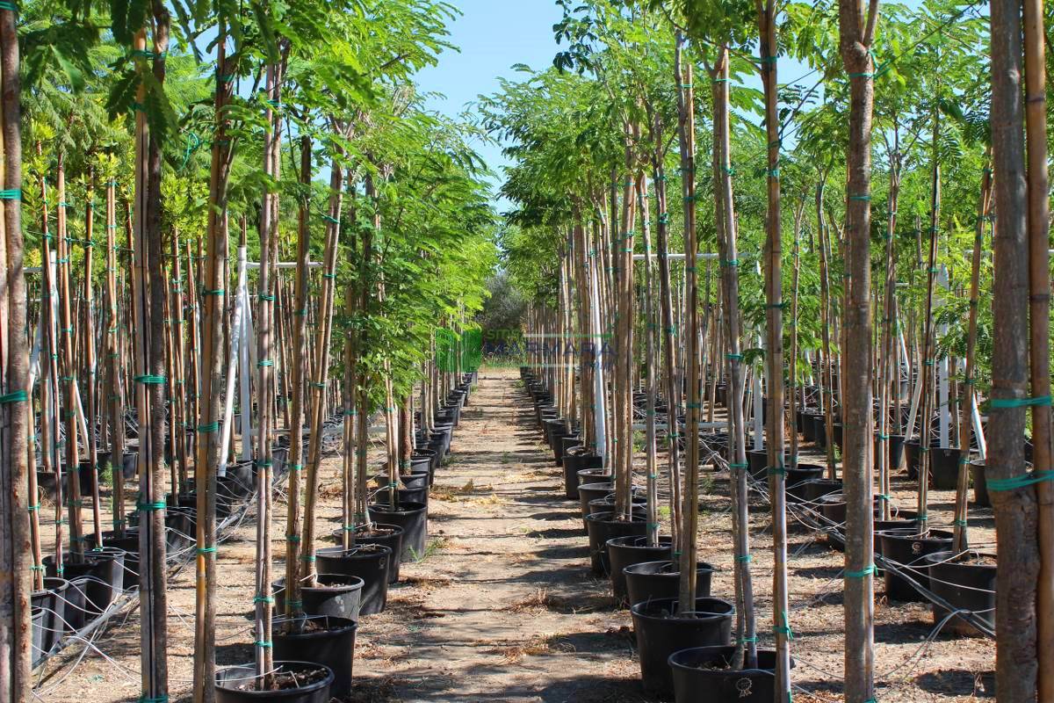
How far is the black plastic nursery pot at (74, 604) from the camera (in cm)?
657.0
